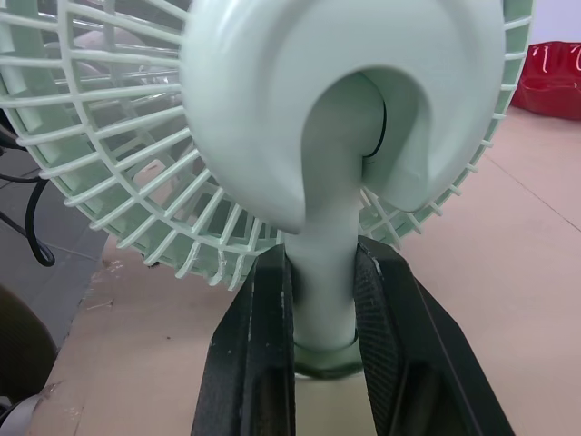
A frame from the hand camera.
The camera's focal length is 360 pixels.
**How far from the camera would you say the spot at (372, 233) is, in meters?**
The spot at (372, 233) sits about 0.108 meters away.

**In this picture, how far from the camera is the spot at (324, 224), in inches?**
Estimated at 3.0 inches.

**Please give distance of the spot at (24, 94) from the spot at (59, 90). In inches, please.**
About 0.3 inches apart.

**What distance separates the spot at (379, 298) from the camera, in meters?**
I'd say 0.068 meters.

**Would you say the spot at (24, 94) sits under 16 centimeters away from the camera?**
yes

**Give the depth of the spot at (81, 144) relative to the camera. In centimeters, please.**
8.0 centimeters or so.

